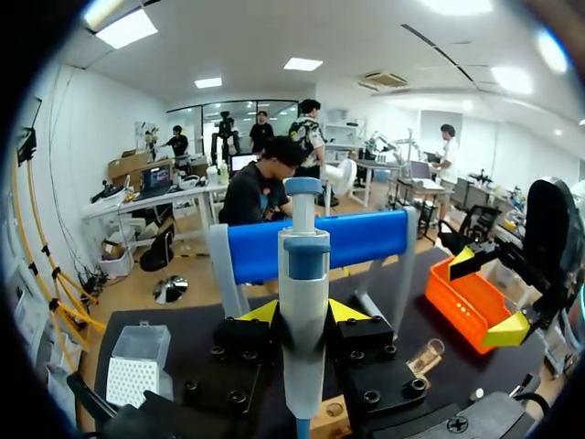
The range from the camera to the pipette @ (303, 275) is 0.08 m.
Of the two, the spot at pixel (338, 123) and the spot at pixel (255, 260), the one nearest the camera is the spot at pixel (255, 260).
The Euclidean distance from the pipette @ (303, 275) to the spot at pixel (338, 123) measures 4.92 m.
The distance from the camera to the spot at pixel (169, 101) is 3.51 m.
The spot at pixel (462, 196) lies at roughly 3.53 m from the camera.
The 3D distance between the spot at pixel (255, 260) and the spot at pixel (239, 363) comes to 0.17 m.
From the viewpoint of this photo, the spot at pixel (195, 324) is 0.36 m away.
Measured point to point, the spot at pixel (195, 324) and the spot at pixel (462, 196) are 5.36 m apart.
